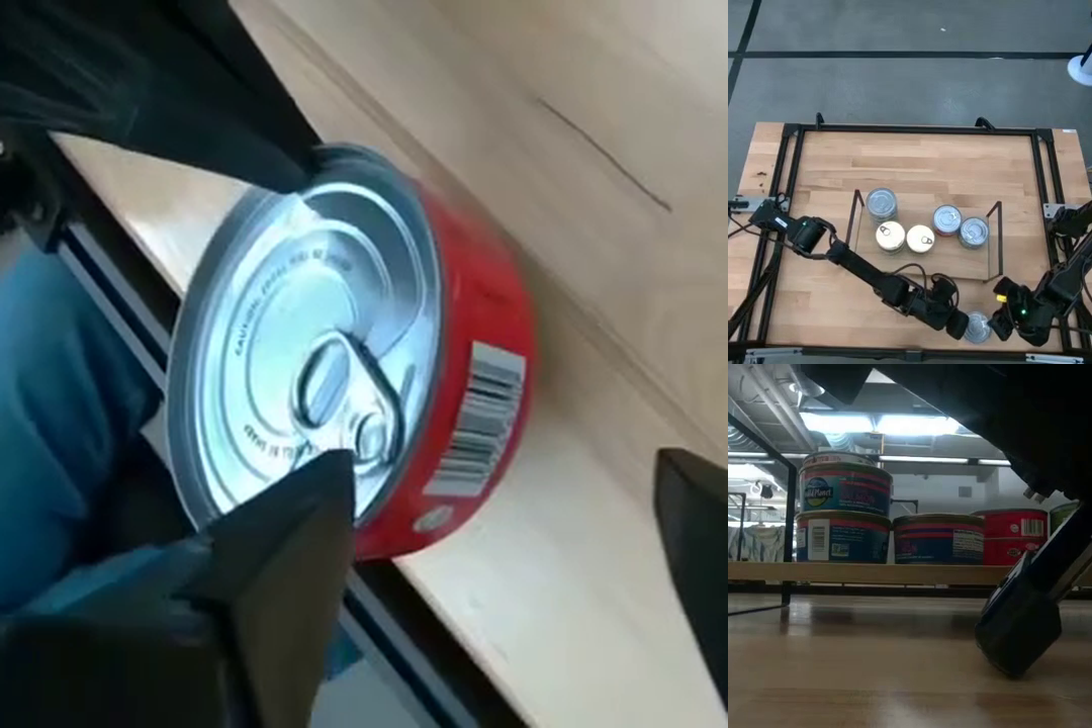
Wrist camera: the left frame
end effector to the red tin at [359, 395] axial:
2.2 centimetres.
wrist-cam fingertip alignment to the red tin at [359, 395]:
Left by 3.0 centimetres and up by 0.6 centimetres.
